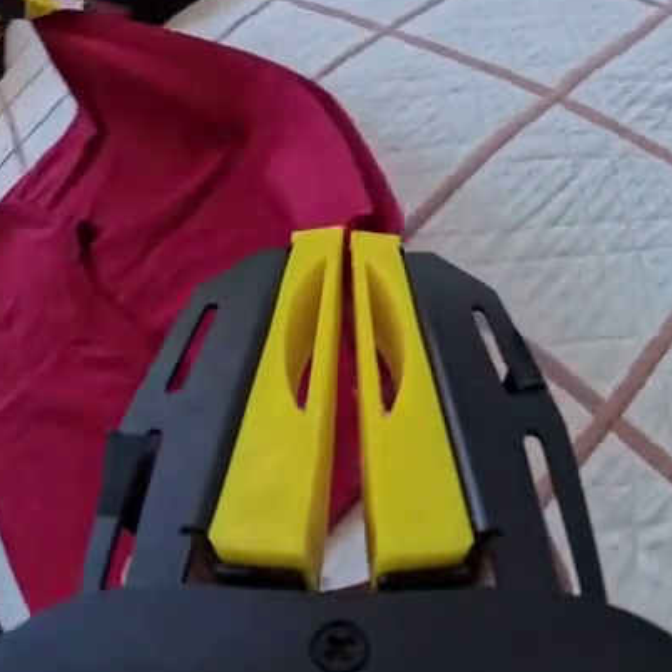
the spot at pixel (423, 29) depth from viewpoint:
14.7 in.
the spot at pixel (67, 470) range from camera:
13.0 in.
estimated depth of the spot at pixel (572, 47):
12.6 in.
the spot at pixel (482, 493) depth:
2.7 in.
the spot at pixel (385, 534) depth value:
2.5 in.
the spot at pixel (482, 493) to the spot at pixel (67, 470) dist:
14.2 in.
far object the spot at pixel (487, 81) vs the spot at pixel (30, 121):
The spot at pixel (30, 121).
